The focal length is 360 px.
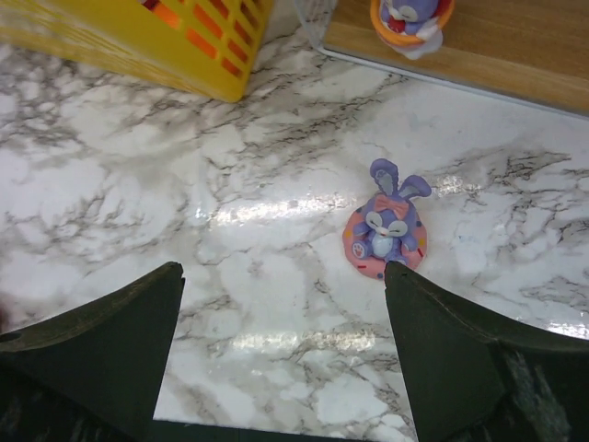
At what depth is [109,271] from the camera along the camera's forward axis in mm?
372

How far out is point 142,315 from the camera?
0.362ft

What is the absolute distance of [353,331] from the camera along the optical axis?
0.29 metres

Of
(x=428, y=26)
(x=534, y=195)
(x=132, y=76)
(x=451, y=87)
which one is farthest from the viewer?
(x=132, y=76)

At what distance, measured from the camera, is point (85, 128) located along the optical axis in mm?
389

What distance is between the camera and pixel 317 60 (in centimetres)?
31.0

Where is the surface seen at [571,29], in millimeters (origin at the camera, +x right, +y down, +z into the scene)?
(185, -130, 242)

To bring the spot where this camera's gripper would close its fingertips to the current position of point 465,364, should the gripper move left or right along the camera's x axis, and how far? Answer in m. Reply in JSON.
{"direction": "right", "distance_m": 0.042}

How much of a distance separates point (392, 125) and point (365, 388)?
21.1cm

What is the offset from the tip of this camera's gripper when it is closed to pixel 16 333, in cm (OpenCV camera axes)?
(-5.8, 0.6, -6.8)

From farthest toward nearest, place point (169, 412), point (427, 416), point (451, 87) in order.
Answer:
point (169, 412)
point (451, 87)
point (427, 416)

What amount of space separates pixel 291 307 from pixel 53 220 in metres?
0.29

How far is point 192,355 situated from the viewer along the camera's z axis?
0.34 metres

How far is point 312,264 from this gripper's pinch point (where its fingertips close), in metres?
0.16

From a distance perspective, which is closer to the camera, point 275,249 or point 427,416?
point 427,416

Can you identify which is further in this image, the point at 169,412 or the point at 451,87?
the point at 169,412

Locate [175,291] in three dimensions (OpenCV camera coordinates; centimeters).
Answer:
(-4.7, 2.7, 14.1)

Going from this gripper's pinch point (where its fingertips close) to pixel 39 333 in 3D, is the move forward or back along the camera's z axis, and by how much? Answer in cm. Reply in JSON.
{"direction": "back", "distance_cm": 7.0}

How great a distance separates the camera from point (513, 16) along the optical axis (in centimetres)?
25.3

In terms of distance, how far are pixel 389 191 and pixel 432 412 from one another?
154 millimetres

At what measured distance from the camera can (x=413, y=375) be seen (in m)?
0.11

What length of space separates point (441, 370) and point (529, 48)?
257mm

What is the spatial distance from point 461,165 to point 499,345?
0.769ft

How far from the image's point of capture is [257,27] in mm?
303

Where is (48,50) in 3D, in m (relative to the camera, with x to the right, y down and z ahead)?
(-0.270, -0.188, 0.388)

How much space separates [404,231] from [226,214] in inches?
6.42

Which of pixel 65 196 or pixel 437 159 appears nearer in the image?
pixel 437 159
